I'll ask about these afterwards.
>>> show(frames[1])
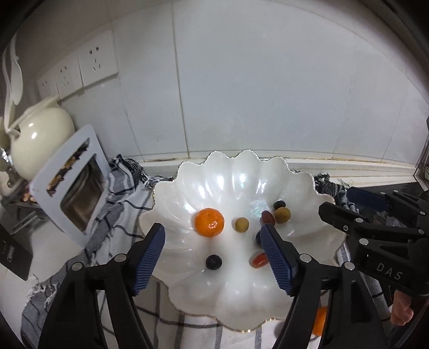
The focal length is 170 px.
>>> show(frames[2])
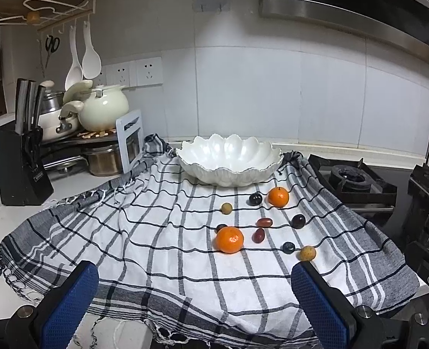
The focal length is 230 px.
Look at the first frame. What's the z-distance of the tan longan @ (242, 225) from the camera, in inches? 9.8 in.
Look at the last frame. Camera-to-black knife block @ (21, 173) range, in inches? 17.1 in.
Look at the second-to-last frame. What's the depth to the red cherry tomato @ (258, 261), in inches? 7.8 in.
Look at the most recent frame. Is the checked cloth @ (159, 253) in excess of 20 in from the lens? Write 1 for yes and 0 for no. 0
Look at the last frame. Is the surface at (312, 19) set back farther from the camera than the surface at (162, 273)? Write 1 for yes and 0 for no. 1
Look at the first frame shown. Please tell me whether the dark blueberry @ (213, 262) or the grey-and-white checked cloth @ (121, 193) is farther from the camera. The grey-and-white checked cloth.
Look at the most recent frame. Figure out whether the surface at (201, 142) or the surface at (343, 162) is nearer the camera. The surface at (343, 162).
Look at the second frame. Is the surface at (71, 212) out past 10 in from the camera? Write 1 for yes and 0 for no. 1
